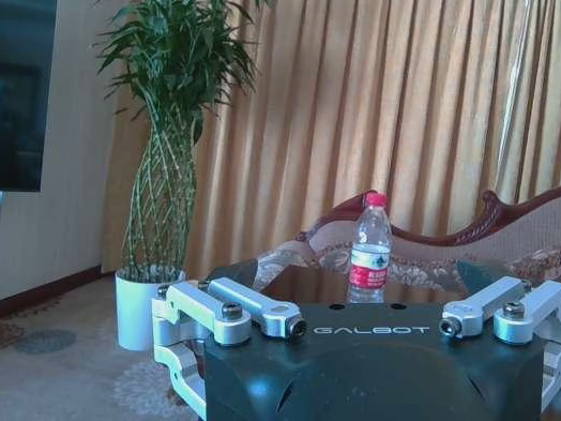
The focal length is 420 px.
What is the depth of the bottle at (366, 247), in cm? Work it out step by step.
Actual size ≈ 6.1 cm
Edges: (352, 246), (390, 251)
Size in the image = √((390 - 352)² + (251 - 246)²) = 38 px
Distance = focal length · actual size / size in the image = 420 · 6.1 / 38 = 67.4 cm
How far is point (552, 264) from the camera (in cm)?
173.4
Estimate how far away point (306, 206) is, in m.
2.724
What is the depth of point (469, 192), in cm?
252.8
